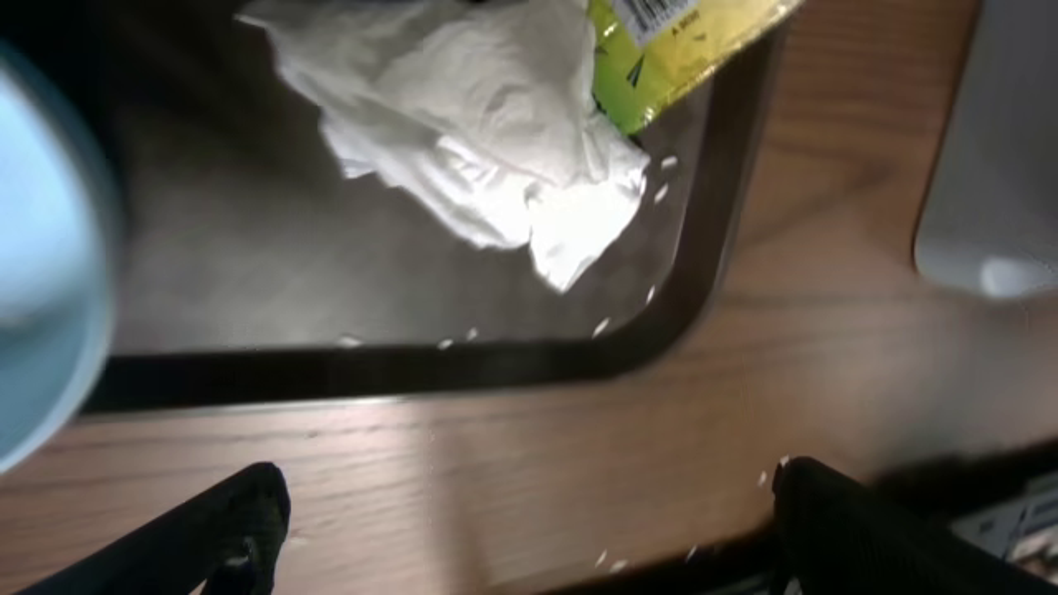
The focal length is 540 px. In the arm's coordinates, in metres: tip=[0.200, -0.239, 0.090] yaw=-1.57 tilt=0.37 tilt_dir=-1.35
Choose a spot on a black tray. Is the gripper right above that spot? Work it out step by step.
Black tray: pixel (295, 263)
Going straight down, the gripper lands at: (425, 296)
Offset right in the picture ≈ -0.039 m
Offset up in the picture ≈ 0.015 m
Picture right, in the arm's axes = (cos(yaw), sin(yaw)) = (cos(-1.57), sin(-1.57)) = (0.001, -1.000)
Picture up, in the arm's axes = (-sin(yaw), cos(yaw)) = (1.000, 0.001)
Move = offset right * picture right + offset up * picture up = -0.039 * (0.001, -1.000) + 0.015 * (1.000, 0.001) = (0.015, 0.039) m
New position = tip + move = (0.200, -0.239) + (0.015, 0.039) = (0.215, -0.200) m
Distance to move = sqrt(0.015^2 + 0.039^2) = 0.042 m
Lined up (within 0.02 m)? 0.042 >= 0.02, so no
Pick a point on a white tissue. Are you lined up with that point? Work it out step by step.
White tissue: pixel (447, 81)
Going straight down, the gripper lands at: (425, 296)
Offset right in the picture ≈ 0.005 m
Offset up in the picture ≈ 0.067 m
Picture right, in the arm's axes = (cos(yaw), sin(yaw)) = (cos(-1.57), sin(-1.57)) = (0.001, -1.000)
Picture up, in the arm's axes = (-sin(yaw), cos(yaw)) = (1.000, 0.001)
Move = offset right * picture right + offset up * picture up = 0.005 * (0.001, -1.000) + 0.067 * (1.000, 0.001) = (0.067, -0.005) m
New position = tip + move = (0.200, -0.239) + (0.067, -0.005) = (0.267, -0.244) m
Distance to move = sqrt(0.067^2 + (-0.005)^2) = 0.067 m
Lined up (within 0.02 m)? 0.067 >= 0.02, so no
